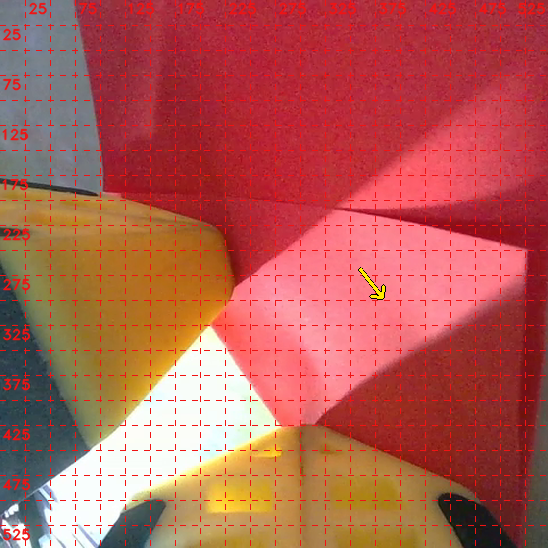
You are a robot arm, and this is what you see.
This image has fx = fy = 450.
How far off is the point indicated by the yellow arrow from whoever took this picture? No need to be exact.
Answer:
~7 centimetres
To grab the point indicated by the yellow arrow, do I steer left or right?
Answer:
Right
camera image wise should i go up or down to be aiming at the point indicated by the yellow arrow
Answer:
Up
